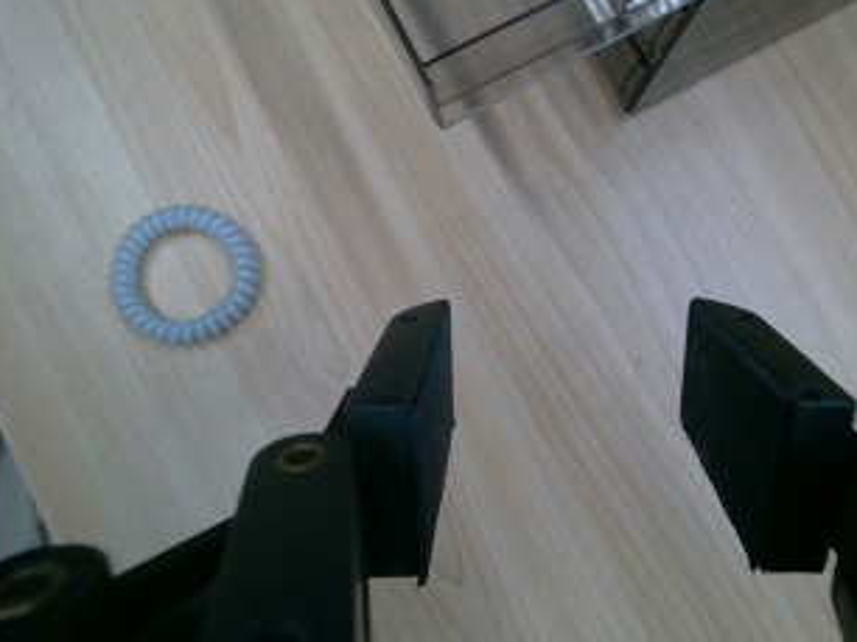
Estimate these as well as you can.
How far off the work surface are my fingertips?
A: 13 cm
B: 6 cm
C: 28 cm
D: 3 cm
A
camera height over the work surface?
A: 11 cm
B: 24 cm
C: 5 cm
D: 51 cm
B
